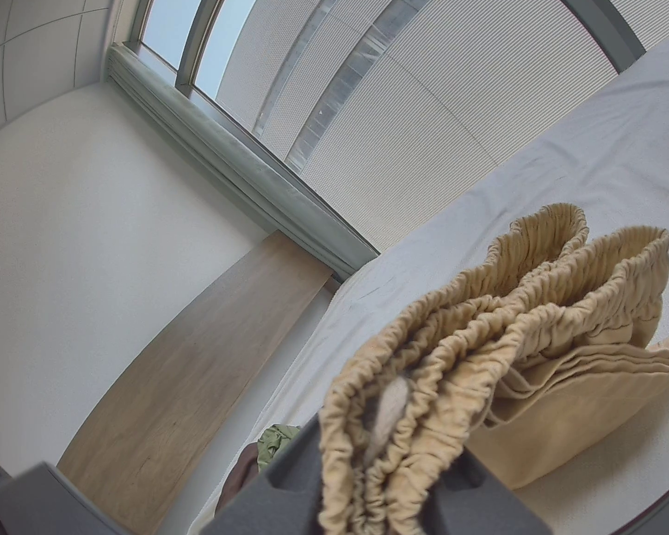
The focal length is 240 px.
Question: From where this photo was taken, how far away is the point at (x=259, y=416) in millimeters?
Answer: 754

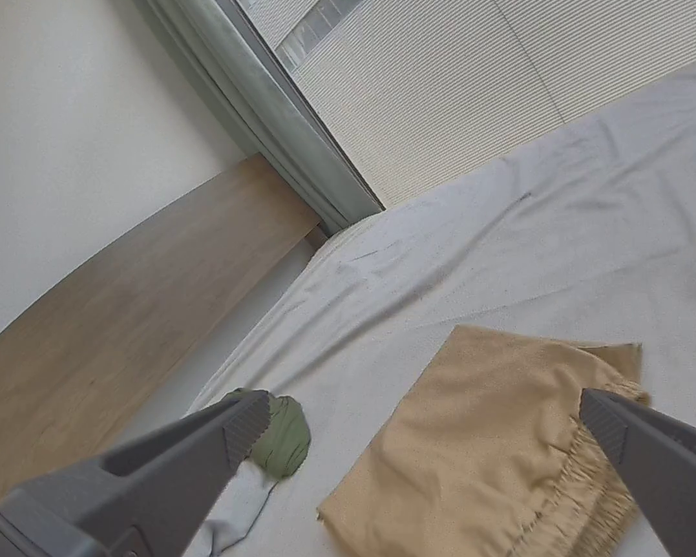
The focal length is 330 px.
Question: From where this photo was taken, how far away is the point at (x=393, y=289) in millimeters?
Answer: 643

